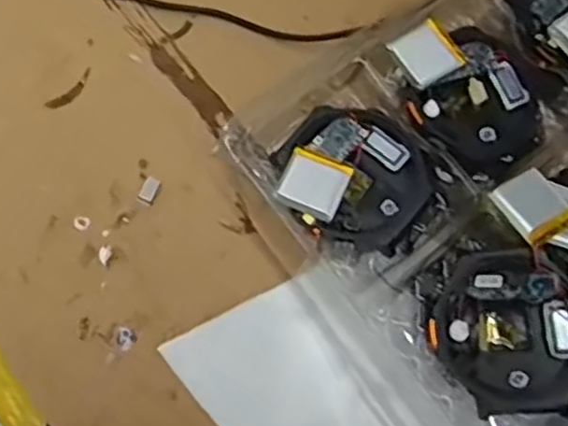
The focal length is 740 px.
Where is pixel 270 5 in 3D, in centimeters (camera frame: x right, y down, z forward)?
(-0.6, -9.2, 31.9)

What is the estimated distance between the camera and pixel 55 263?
0.903 feet

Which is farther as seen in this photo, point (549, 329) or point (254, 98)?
point (254, 98)

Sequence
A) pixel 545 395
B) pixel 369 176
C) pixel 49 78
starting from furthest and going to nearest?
1. pixel 49 78
2. pixel 369 176
3. pixel 545 395

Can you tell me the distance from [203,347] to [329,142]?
0.086 meters

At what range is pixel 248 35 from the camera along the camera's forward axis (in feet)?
1.026

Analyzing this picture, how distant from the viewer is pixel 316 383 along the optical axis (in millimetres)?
269

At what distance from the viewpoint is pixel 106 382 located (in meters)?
0.265

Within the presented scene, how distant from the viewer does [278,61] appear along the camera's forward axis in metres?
0.310

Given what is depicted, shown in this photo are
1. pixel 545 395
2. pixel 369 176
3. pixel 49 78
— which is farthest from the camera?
pixel 49 78

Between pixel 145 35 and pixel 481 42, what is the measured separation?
13.8 cm

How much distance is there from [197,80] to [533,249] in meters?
0.147

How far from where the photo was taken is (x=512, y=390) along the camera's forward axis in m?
0.245

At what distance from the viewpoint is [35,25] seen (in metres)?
0.303

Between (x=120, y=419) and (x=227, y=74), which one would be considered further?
(x=227, y=74)

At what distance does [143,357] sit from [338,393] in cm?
7.1

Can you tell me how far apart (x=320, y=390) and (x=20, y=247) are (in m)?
0.123

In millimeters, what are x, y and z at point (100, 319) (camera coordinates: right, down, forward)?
(-67, 39, 271)

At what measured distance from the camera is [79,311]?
0.271m

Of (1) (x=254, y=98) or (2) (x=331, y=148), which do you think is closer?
(2) (x=331, y=148)

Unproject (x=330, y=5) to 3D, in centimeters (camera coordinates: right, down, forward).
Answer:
(2.0, -9.2, 32.1)

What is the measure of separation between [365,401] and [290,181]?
8.4 centimetres

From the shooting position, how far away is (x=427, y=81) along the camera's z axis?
0.269m
